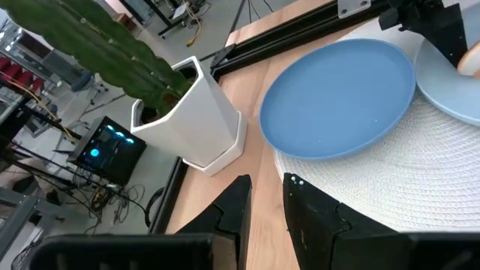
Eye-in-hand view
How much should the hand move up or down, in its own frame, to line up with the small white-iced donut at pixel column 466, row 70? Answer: 3.5 centimeters up
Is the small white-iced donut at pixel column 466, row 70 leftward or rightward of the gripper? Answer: right
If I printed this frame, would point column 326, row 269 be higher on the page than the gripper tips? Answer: no
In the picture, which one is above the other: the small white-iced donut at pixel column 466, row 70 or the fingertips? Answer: the small white-iced donut at pixel column 466, row 70
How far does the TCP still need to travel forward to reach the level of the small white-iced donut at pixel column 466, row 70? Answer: 16.1 centimeters
